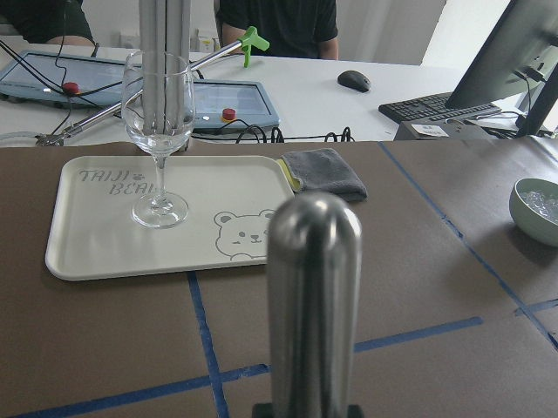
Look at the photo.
(1) Is the point at x=383, y=188 at less than 40 inches from the camera? Reply YES or NO.
Solution: YES
(2) Depth estimate for the point at x=495, y=71, please. Reply in plain English.
Solution: About 35.0 inches.
(3) For my depth test, please say which of the point at x=19, y=64 and the point at x=361, y=297 is the farther object. Reply in plain English.
Solution: It would be the point at x=19, y=64.
(4) Quick one: depth of the point at x=131, y=310? Reply in plain English.
Solution: That's 16.0 inches.
(5) Which is farther away in this picture, the point at x=534, y=315 or the point at x=467, y=379? Reply in plain English.
Solution: The point at x=534, y=315 is further.
(6) Estimate the real-world distance between the point at x=534, y=315 and the point at x=383, y=188. Reply in plain English.
Solution: Close to 10.8 inches.
